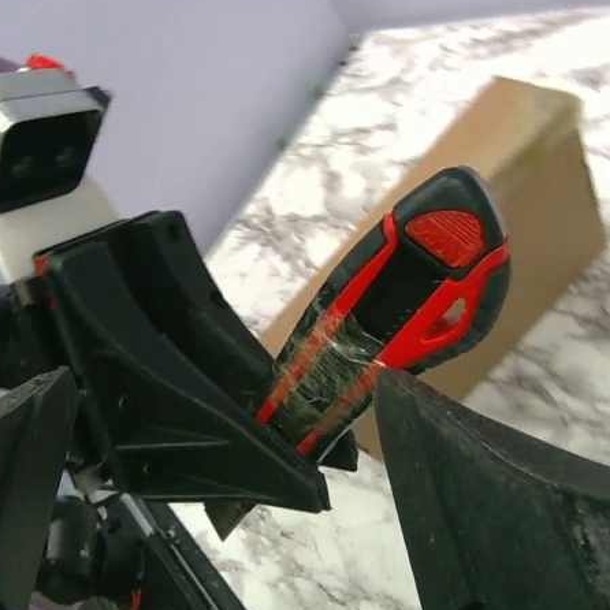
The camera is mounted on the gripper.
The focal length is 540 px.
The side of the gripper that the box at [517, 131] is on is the right.
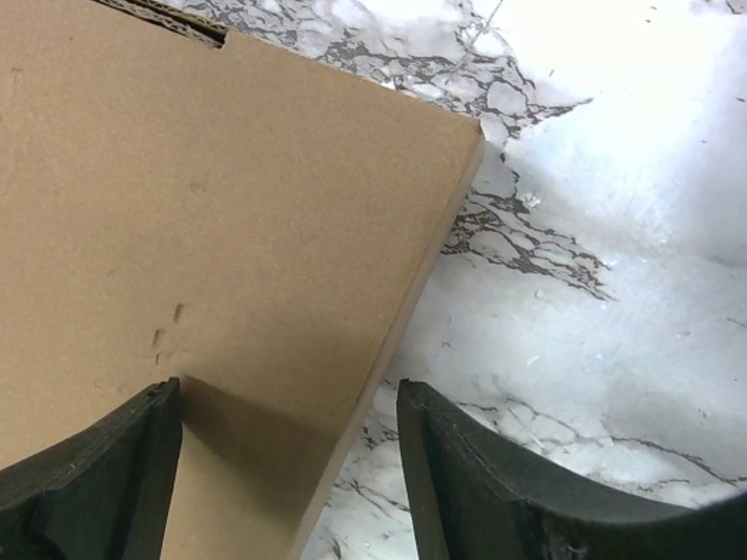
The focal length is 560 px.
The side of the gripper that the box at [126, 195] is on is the left.
